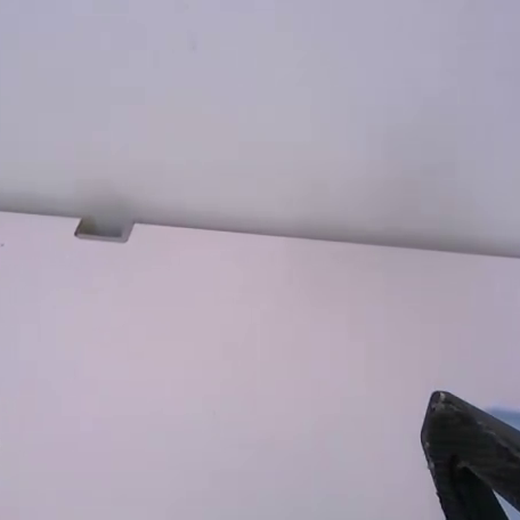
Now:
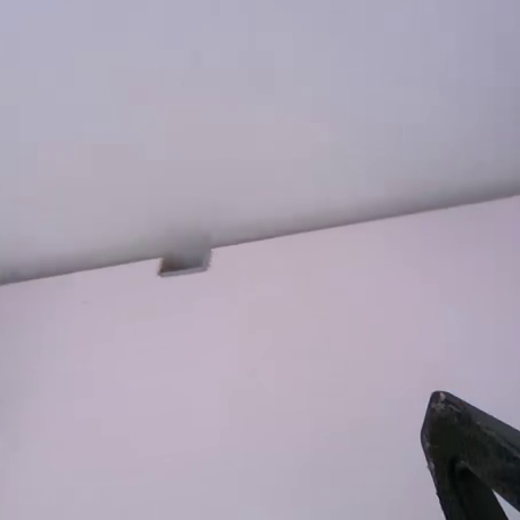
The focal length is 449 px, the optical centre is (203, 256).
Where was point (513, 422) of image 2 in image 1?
[366, 432]
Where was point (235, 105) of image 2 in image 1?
[201, 93]
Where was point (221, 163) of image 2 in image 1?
[169, 143]
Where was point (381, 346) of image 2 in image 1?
[274, 348]
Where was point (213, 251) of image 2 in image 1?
[137, 226]
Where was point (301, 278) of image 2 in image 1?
[215, 272]
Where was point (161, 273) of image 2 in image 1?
[77, 234]
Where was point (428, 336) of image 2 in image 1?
[314, 349]
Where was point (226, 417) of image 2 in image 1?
[116, 387]
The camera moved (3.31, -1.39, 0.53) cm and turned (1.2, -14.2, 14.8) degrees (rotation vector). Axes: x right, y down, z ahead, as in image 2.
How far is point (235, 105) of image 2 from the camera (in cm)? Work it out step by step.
Match in image 1: (201, 93)
Lens distortion: small
Corrected for the turn = (201, 93) rotated by (-1.2, 14.2, -14.8) degrees = (271, 92)
Disparity in x = 271 − 235 = 36 px
Pixels from centre = 271 − 203 = 68 px
Depth = (focal length × move right − pixels from centre × move ahead) ÷ disparity = (449 × 3.31 − 68 × 0.53) ÷ 36 = (1486.19 − 36.04) ÷ 36 = 1450.15 ÷ 36 = 40.3 cm
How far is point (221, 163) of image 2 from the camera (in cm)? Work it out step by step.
Match in image 1: (169, 143)
Lens distortion: small
Corrected for the turn = (169, 143) rotated by (-1.2, 14.2, -14.8) degrees = (253, 150)
Disparity in x = 253 − 221 = 32 px
Pixels from centre = 253 − 203 = 50 px
Depth = (focal length × move right − pixels from centre × move ahead) ÷ disparity = (449 × 3.31 − 50 × 0.53) ÷ 32 = (1486.19 − 26.5) ÷ 32 = 1459.69 ÷ 32 = 45.6 cm
